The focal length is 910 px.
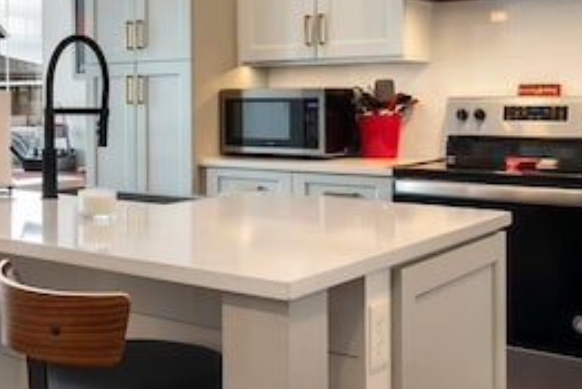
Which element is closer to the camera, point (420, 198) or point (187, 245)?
point (187, 245)

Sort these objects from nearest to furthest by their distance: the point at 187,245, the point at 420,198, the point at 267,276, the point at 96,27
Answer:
the point at 267,276 → the point at 187,245 → the point at 420,198 → the point at 96,27

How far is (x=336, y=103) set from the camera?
4.08 m

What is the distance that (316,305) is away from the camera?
59.9 inches

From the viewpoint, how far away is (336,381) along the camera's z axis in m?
1.76

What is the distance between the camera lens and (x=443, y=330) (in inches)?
78.4

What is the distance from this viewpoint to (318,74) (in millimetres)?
4453

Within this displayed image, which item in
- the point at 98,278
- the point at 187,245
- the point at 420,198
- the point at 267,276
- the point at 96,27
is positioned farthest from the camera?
the point at 96,27

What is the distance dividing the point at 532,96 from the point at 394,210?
5.93 feet

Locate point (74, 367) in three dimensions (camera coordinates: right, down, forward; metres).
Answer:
(-0.41, 0.33, 1.70)

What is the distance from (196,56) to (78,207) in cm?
205

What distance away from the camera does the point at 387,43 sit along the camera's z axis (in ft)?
12.9

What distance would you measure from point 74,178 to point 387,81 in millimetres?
2168

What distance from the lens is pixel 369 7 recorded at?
3.97 m

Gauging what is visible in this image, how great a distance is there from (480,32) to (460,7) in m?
0.14

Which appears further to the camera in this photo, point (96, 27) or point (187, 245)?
point (96, 27)

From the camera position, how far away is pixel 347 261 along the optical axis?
159 centimetres

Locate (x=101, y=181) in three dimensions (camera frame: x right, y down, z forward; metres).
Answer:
(-0.92, -0.06, 4.36)

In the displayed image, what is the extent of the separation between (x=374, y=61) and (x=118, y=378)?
8.70 feet

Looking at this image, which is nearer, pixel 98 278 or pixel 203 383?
pixel 203 383

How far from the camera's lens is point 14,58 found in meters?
5.99

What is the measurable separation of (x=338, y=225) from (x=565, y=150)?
2.04 m

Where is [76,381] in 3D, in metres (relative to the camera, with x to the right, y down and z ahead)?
(-0.39, 0.34, 1.64)
